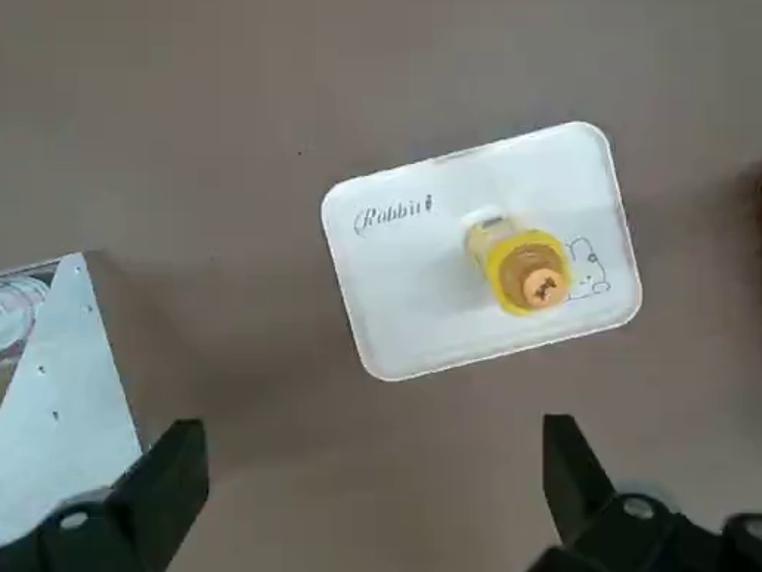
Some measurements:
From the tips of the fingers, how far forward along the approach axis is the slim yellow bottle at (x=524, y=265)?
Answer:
25.9 cm
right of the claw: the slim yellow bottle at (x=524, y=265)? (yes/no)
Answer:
Yes
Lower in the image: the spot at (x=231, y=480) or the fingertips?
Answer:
The spot at (x=231, y=480)
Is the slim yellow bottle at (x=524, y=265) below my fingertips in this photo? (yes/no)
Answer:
No
